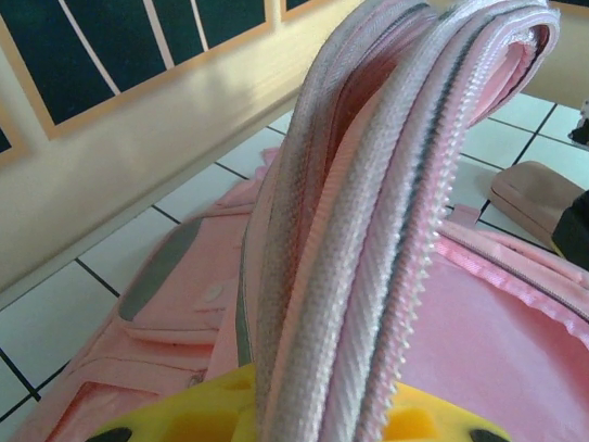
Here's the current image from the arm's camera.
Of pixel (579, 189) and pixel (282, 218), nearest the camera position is pixel (282, 218).
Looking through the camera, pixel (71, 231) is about eighteen inches away.
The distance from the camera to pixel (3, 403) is thirteen inches.
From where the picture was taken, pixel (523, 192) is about eighteen inches away.
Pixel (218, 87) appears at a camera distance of twenty-two inches.
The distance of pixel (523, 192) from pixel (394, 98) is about eighteen inches.
